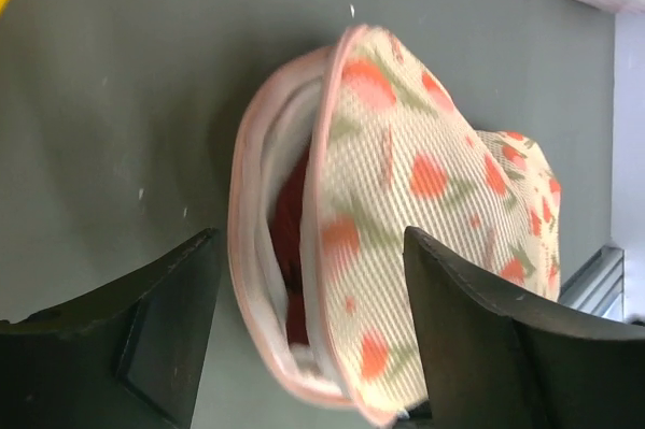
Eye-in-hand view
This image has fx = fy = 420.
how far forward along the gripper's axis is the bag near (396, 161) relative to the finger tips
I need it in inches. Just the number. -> 1.3
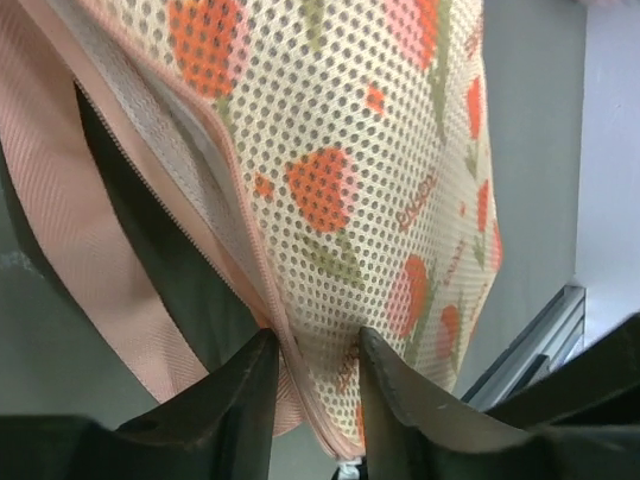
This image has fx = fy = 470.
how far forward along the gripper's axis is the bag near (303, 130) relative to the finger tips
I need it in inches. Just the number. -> 1.0
